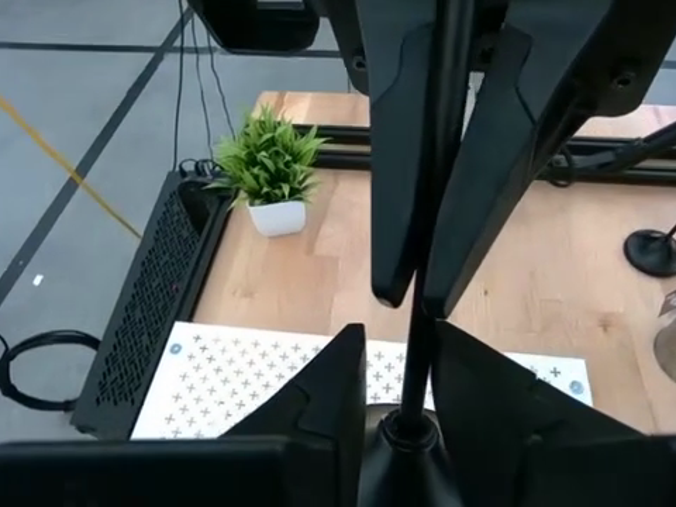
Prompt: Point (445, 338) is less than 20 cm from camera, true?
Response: yep

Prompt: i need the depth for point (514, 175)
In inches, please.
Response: About 3.1 in.

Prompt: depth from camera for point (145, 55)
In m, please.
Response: Close to 2.599 m.

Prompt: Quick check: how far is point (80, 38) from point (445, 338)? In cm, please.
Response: roughly 336.1 cm

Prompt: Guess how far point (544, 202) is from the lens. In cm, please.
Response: About 60.5 cm from the camera.

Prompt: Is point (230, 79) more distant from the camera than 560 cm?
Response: nope

